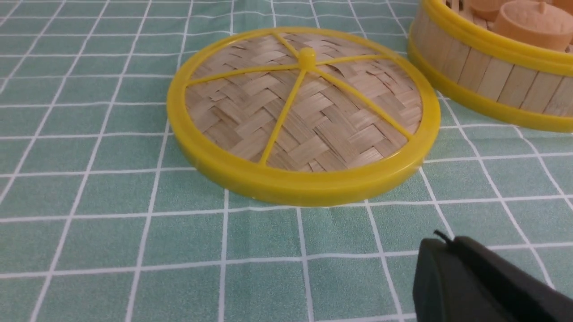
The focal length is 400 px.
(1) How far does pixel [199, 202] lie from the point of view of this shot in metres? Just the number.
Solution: 0.256
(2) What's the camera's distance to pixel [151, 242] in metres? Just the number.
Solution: 0.233
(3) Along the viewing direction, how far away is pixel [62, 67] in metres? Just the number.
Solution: 0.355
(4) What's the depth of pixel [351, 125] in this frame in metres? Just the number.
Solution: 0.279
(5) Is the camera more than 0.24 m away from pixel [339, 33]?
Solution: yes
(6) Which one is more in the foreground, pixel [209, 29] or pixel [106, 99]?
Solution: pixel [106, 99]
